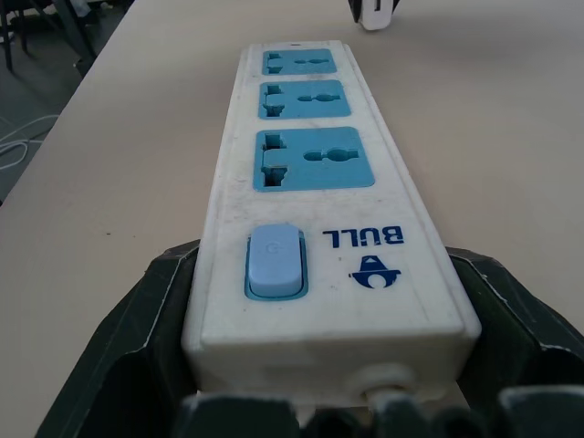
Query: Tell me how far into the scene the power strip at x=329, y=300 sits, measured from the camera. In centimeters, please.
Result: 6.8cm.
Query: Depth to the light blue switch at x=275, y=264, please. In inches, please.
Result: 2.8in.
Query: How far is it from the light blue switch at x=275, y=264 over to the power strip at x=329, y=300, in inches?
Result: 0.5in.
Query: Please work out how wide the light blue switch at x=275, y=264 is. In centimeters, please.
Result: 1.0cm.
